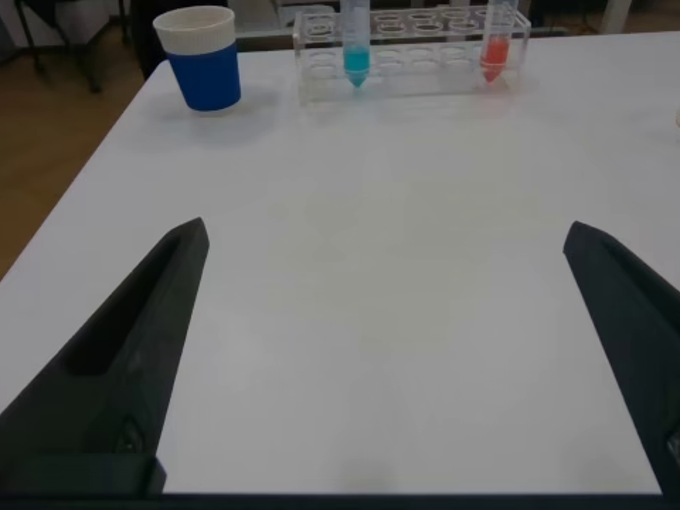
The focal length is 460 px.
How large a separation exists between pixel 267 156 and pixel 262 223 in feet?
0.316

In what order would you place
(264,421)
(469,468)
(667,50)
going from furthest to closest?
(667,50)
(264,421)
(469,468)

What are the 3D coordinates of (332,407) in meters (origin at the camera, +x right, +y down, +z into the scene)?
(-0.004, 0.081, 0.244)

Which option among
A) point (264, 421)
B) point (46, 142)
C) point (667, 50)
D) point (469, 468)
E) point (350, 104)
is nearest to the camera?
point (469, 468)

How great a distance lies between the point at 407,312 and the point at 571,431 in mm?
109

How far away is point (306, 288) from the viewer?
1.006ft

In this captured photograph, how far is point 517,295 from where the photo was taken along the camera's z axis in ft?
0.957

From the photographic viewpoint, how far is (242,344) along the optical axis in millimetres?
276

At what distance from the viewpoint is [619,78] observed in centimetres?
51.4

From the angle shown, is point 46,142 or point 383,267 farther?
point 46,142

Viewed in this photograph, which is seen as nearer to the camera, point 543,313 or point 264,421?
point 264,421

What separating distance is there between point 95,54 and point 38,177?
4.387 ft

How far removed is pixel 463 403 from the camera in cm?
24.1

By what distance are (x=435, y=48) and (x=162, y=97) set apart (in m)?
0.320

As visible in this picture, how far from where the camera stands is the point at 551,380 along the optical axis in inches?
9.77

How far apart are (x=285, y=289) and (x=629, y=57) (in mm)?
541

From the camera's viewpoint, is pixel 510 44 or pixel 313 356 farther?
pixel 510 44

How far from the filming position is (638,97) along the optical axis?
477mm

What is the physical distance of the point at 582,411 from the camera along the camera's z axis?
234 mm

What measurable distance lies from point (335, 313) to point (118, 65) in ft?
9.265

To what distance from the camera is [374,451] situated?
226mm

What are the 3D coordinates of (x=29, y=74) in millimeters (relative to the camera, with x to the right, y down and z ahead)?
(-1723, -1002, 2548)

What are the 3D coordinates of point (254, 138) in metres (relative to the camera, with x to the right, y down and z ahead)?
(-0.084, -0.115, 0.452)
